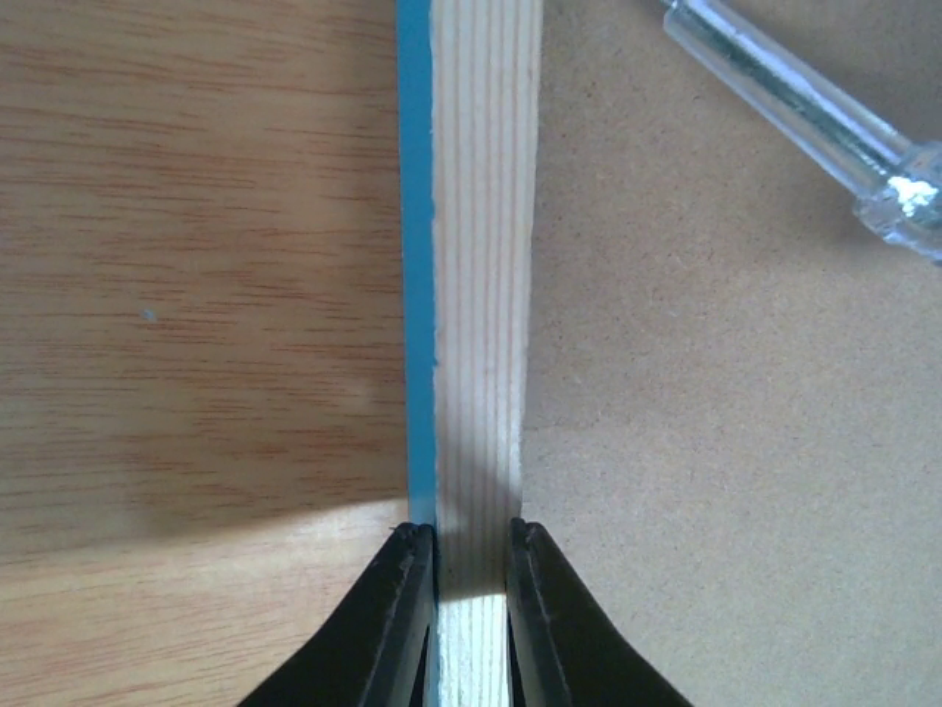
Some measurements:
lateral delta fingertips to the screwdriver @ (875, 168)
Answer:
From here, 5.3cm right.
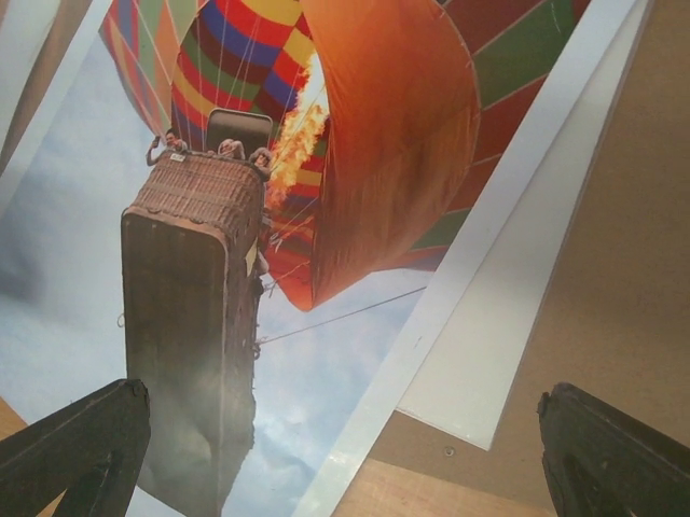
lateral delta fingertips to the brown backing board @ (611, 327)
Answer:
From here, 11.3cm right.
